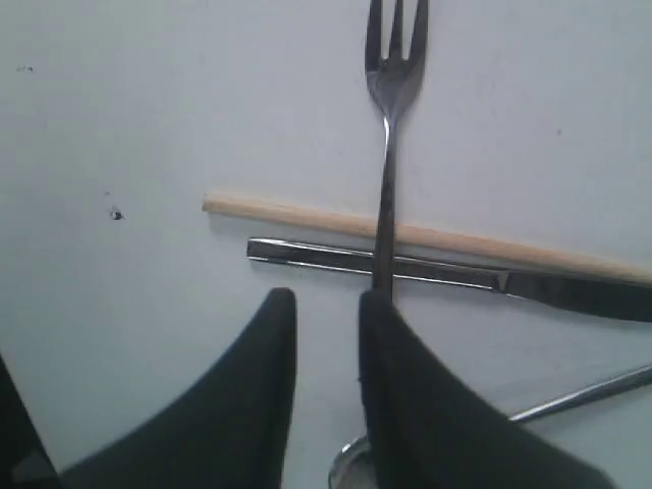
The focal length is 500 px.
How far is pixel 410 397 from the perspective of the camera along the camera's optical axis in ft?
0.257

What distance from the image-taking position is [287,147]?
223mm

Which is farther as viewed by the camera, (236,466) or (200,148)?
(200,148)

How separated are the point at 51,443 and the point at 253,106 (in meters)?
0.193

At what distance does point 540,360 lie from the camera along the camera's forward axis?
0.767ft

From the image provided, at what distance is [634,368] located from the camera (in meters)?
0.233

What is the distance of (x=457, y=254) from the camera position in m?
0.223

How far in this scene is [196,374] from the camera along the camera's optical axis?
0.792ft

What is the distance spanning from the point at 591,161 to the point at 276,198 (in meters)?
0.136

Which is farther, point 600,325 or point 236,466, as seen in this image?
point 600,325

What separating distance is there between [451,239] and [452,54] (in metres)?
0.078

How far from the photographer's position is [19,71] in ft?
0.719

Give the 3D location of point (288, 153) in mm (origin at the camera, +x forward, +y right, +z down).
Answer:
(223, -16, -34)

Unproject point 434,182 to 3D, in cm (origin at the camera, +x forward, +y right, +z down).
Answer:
(22.0, 4.8, -2.1)

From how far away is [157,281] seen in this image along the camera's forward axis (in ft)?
0.766

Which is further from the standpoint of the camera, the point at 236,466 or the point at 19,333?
the point at 19,333

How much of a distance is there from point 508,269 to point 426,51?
0.100 metres

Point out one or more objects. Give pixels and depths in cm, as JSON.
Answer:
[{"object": "chopstick", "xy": [439, 238], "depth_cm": 22.2}]
